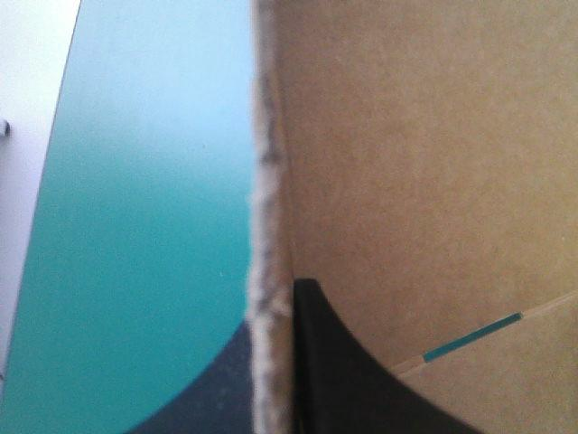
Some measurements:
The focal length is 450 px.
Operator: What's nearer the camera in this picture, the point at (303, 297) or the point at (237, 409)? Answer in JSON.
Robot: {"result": "point at (237, 409)"}
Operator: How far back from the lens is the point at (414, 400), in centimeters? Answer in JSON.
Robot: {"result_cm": 6.5}
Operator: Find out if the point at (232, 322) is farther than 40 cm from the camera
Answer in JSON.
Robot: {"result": false}
